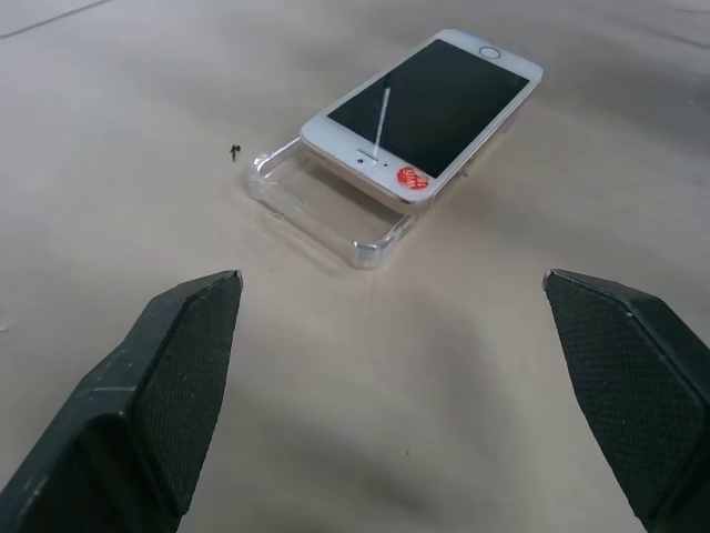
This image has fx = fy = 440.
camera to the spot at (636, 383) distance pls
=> It's about 2.7 inches away.
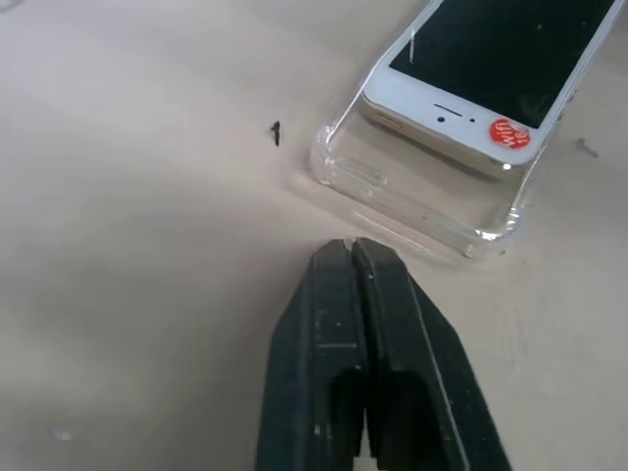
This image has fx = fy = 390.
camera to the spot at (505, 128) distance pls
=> It's about 4.3 inches away.
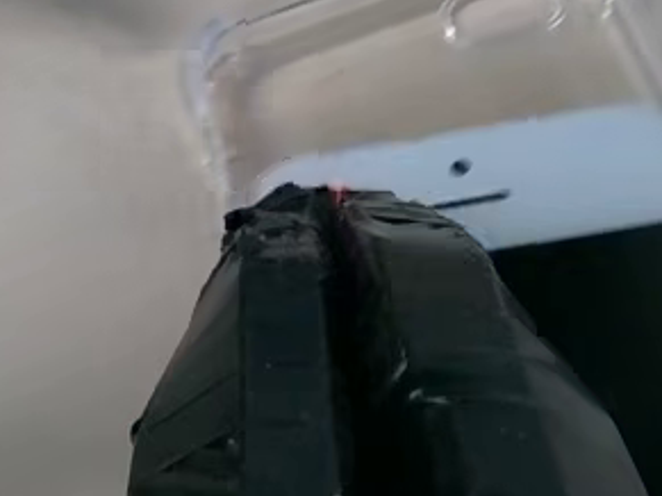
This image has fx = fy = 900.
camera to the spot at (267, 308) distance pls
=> It's about 2.7 inches away.
